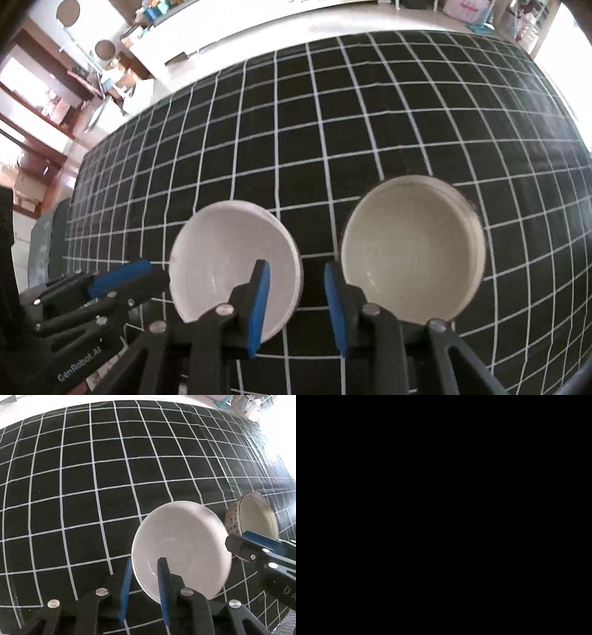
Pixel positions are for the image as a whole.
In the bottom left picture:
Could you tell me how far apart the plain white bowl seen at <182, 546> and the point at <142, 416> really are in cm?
24.8

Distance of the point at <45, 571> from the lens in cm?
15.2

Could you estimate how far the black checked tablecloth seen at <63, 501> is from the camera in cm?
18.3

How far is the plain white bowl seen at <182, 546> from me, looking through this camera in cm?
17.8

